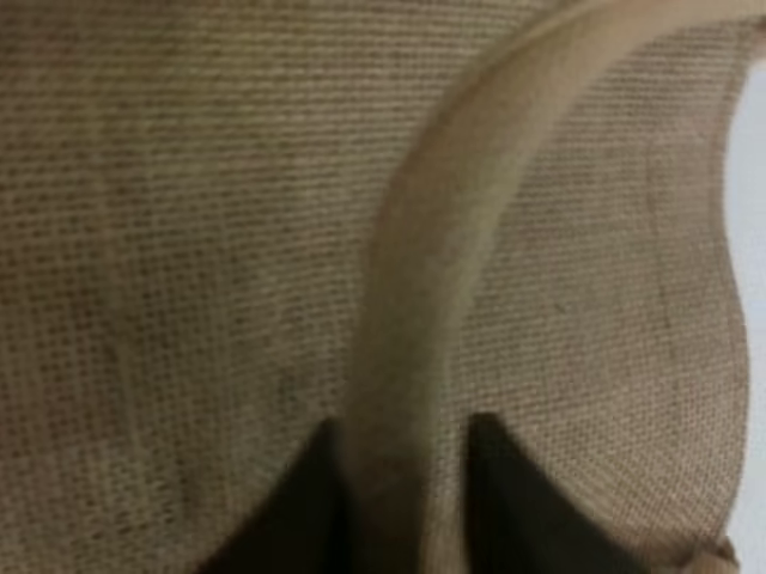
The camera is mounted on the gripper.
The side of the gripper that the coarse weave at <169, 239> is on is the left.
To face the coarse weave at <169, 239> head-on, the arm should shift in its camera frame up.
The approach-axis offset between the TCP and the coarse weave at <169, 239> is 2.1 cm.
